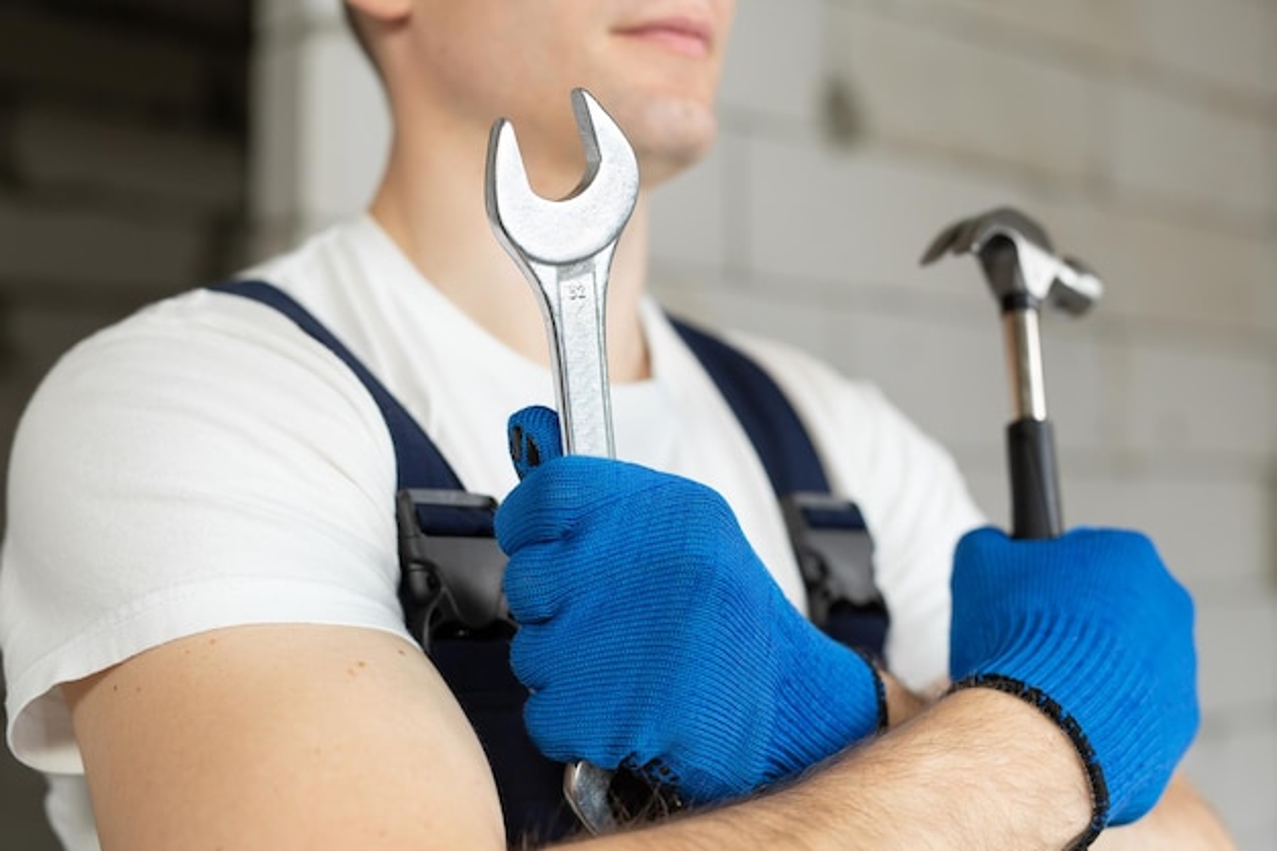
Question: Please estimate how far the hammer at pixel (1020,307) lies from the blue glove at pixel (663,629). (Unit: mm)
Answer: 315

Question: Quick one: depth of the hammer in mm?
Answer: 1192

Question: What width must the gripper clear to close on the blue glove at pixel (663,629) in mm?
Answer: 117

Question: wondering how long the wrench is
(Unit: mm)
Answer: 297

Question: From the camera, how far is the blue glove at pixel (663,629) in mm?
Answer: 974

